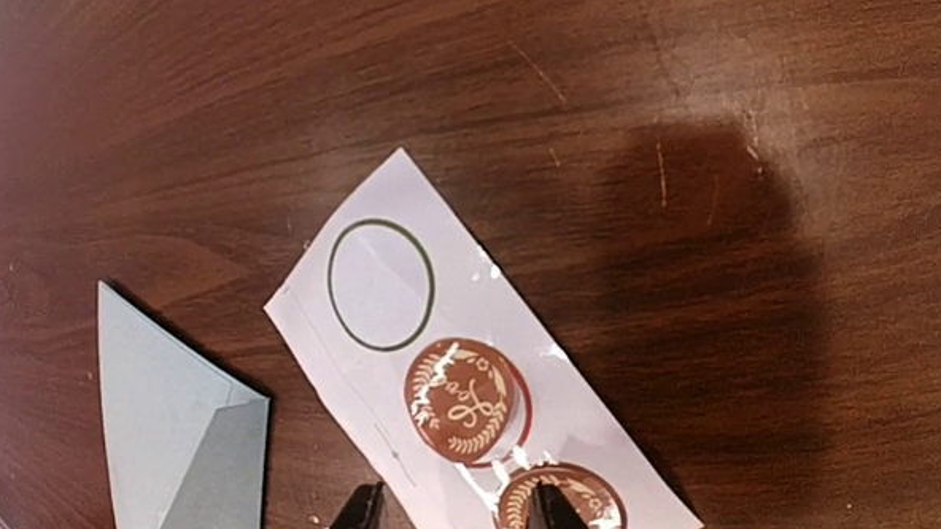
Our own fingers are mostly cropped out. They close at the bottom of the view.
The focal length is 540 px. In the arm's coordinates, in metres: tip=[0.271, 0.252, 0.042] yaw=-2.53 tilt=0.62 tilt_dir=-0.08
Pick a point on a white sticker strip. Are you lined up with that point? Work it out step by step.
White sticker strip: pixel (472, 370)
Where the gripper would land if lowered straight down: (519, 450)
Offset right in the picture: about -0.012 m
Offset up in the picture: about 0.019 m
Picture right, in the arm's axes = (cos(yaw), sin(yaw)) = (cos(-2.53), sin(-2.53)) = (-0.819, -0.574)
Picture up, in the arm's axes = (-sin(yaw), cos(yaw)) = (0.574, -0.819)
Move = offset right * picture right + offset up * picture up = -0.012 * (-0.819, -0.574) + 0.019 * (0.574, -0.819) = (0.021, -0.009) m
Target = tip + move = (0.271, 0.252) + (0.021, -0.009) = (0.292, 0.243) m
Distance to move = sqrt(0.021^2 + (-0.009)^2) = 0.023 m
Lined up (within 0.02 m)? 0.023 >= 0.02, so no
